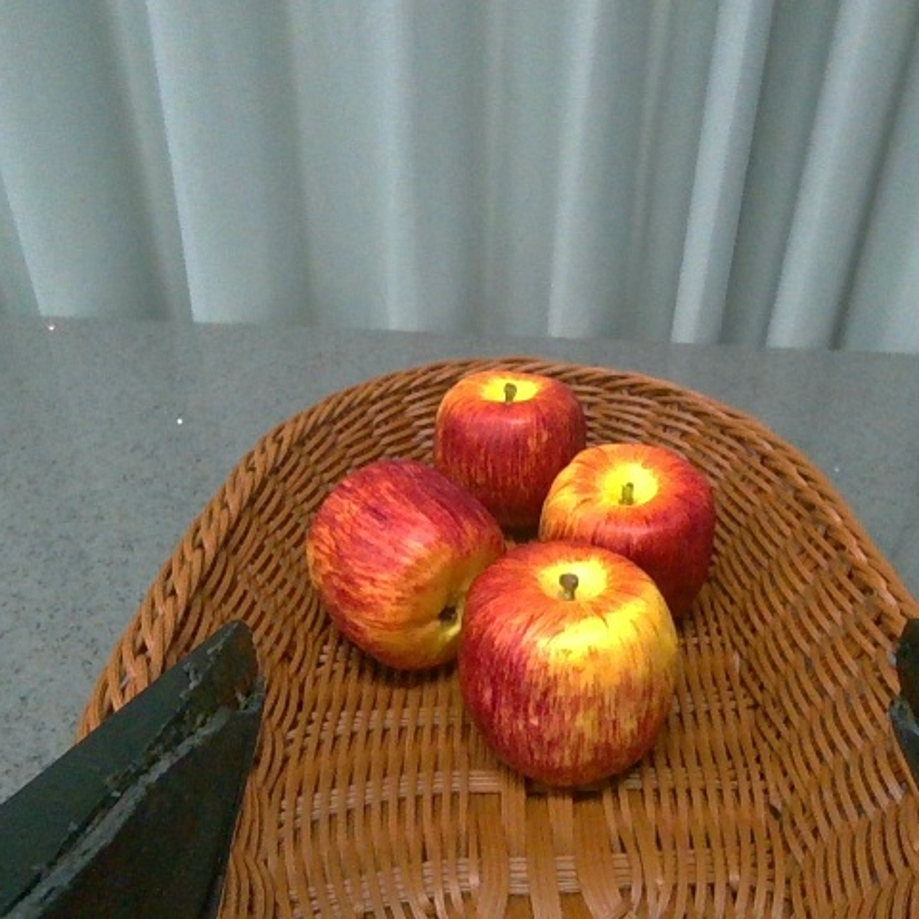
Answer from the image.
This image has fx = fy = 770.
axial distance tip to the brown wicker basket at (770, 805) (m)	0.079
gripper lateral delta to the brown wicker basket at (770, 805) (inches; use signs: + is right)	3.1
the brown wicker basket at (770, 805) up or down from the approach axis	down
